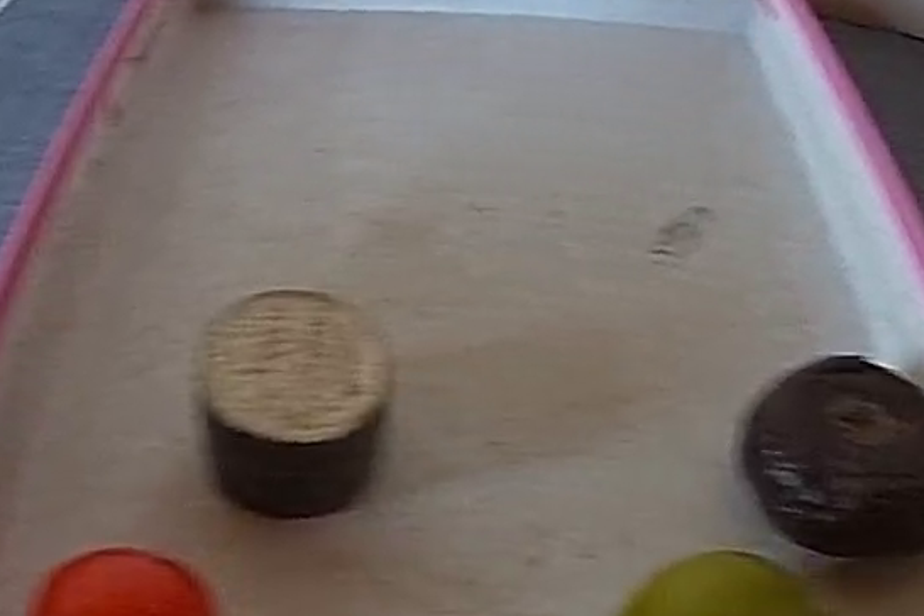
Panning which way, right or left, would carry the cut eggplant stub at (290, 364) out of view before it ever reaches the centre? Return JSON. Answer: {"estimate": "right"}
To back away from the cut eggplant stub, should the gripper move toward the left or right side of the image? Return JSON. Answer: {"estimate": "right"}
